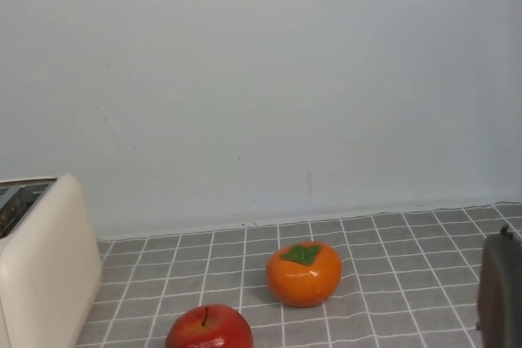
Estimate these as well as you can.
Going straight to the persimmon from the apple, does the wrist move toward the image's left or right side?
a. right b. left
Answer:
a
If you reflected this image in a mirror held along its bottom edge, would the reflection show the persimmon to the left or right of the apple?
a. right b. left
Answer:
a
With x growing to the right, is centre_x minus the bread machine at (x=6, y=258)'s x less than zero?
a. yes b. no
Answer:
b
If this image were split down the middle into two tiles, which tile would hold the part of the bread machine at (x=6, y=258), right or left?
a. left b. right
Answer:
a
